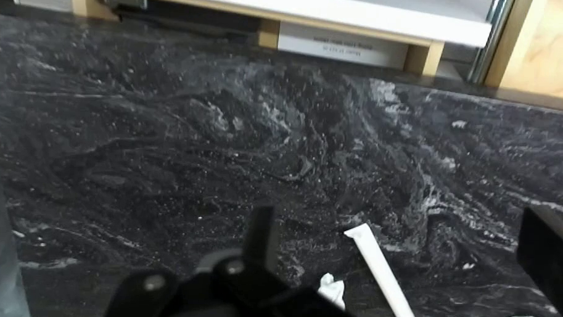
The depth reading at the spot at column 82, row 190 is 453 mm.
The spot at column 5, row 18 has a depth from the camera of 382 mm.
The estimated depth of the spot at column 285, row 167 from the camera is 419 mm.
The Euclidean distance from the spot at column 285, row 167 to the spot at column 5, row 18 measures 257 mm.
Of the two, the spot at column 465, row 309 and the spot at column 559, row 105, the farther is the spot at column 465, row 309.
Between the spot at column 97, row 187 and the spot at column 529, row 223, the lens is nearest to the spot at column 529, row 223.
